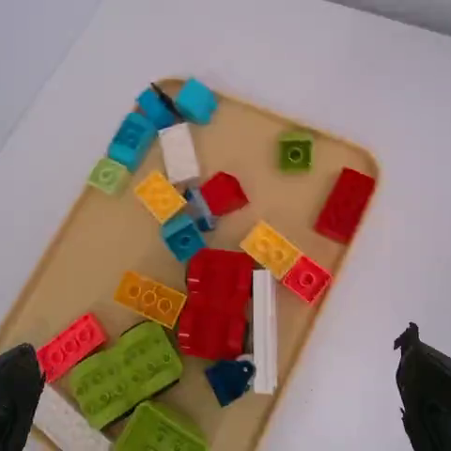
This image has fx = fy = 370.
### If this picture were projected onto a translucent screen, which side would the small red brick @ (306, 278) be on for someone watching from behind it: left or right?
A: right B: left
B

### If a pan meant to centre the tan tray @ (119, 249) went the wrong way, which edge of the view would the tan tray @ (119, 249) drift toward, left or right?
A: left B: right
A

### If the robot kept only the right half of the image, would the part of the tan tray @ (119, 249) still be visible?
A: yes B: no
B

